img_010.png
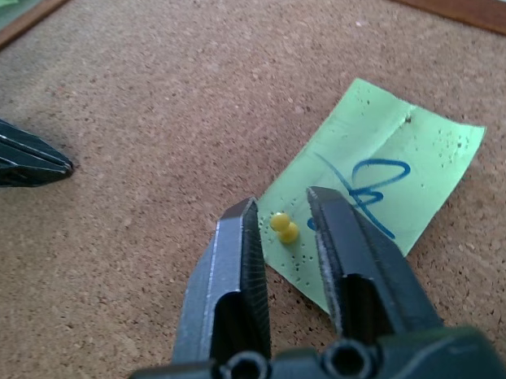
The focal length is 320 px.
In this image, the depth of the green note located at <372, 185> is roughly twelve centimetres.
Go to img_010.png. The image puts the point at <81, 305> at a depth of twelve centimetres.
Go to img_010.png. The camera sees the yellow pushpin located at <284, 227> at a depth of eleven centimetres.
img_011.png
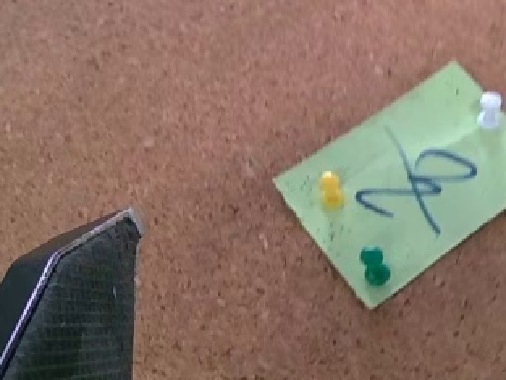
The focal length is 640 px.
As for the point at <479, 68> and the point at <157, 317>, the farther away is the point at <479, 68>.
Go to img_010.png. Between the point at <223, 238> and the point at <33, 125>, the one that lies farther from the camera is the point at <33, 125>.
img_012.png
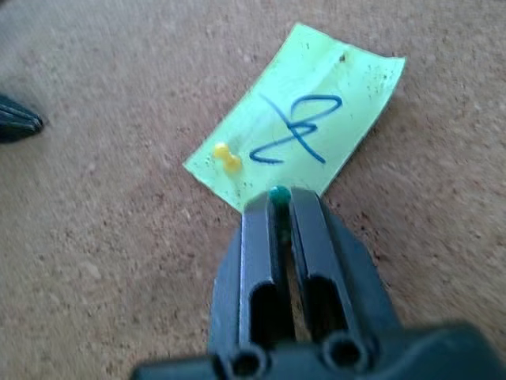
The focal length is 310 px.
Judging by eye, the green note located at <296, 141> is twelve centimetres from the camera.
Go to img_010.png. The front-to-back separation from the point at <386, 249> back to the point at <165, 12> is twelve centimetres.
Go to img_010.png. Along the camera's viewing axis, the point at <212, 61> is seventeen centimetres out.
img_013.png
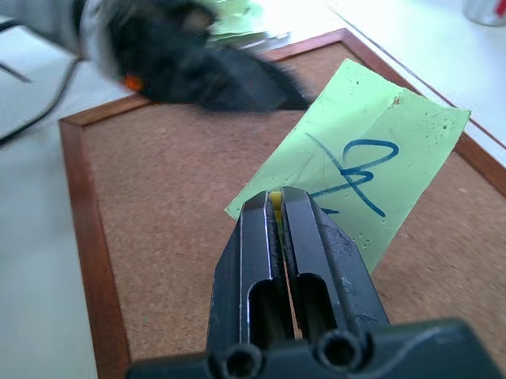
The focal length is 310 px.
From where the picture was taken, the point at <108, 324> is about eighteen centimetres away.
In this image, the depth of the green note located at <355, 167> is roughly eleven centimetres.
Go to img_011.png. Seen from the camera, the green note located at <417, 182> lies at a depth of twenty-one centimetres.
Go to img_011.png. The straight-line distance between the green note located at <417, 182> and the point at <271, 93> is six centimetres.
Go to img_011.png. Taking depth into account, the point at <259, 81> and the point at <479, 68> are eight centimetres apart.
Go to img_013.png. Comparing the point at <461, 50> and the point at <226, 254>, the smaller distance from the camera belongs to the point at <226, 254>.
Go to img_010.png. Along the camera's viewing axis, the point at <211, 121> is fifteen centimetres out.
